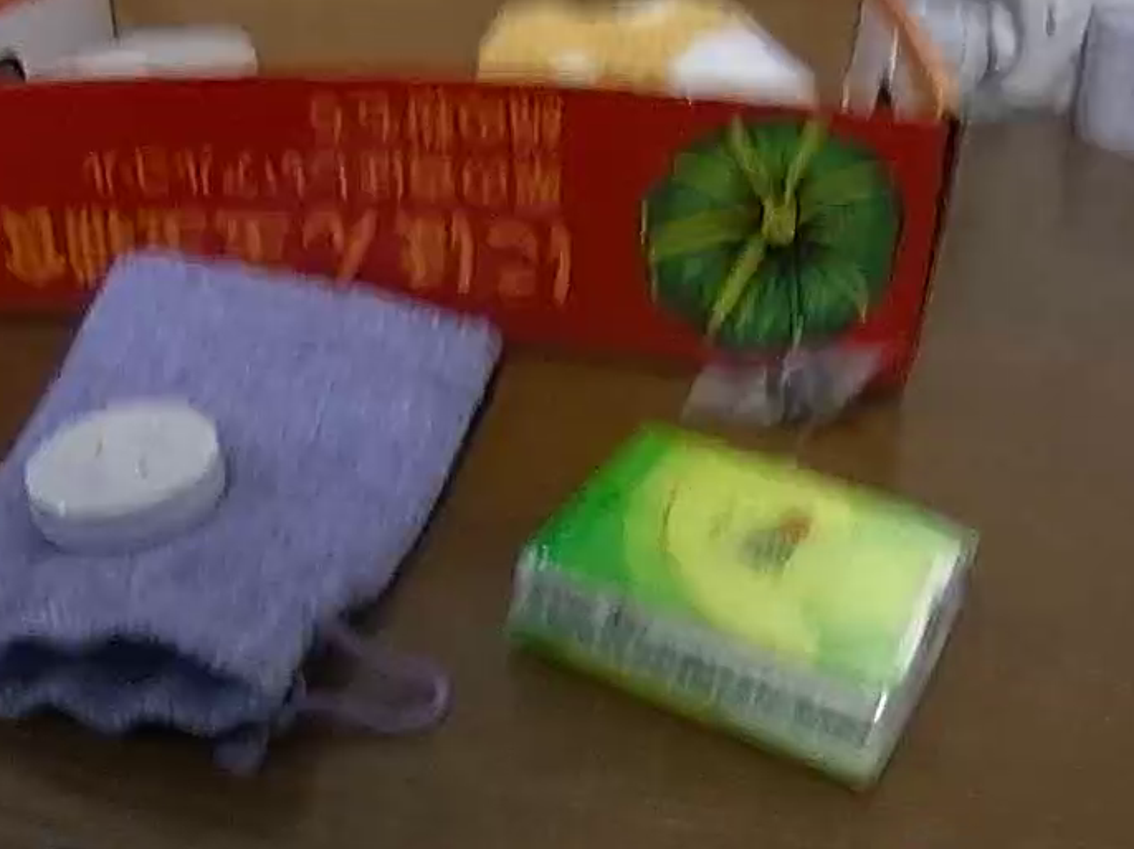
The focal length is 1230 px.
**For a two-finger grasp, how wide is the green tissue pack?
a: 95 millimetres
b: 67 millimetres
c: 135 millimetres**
b

